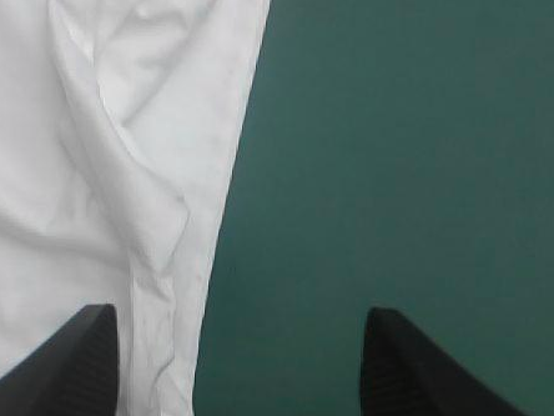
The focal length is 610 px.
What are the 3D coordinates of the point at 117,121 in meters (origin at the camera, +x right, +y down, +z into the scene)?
(-0.080, -0.043, 0.306)

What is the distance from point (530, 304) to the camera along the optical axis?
0.345 m

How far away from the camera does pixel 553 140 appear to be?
35.4 centimetres

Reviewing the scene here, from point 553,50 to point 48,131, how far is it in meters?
0.279

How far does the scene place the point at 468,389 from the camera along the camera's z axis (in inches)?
3.63

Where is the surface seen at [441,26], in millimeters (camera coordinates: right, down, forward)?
(90, -100, 346)

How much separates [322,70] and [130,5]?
10.6 centimetres

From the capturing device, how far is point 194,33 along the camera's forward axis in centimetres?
31.7

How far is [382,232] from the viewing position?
33.2 centimetres

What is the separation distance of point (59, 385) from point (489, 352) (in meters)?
0.294

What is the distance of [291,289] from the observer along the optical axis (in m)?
0.320

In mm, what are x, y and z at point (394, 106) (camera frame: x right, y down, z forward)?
(63, -55, 337)

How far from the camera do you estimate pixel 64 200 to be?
0.976ft

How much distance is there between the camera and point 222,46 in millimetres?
320

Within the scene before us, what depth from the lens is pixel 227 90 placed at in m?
0.319

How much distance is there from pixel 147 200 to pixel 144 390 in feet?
0.298

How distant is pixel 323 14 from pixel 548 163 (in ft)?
0.487

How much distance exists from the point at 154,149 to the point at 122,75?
40 millimetres
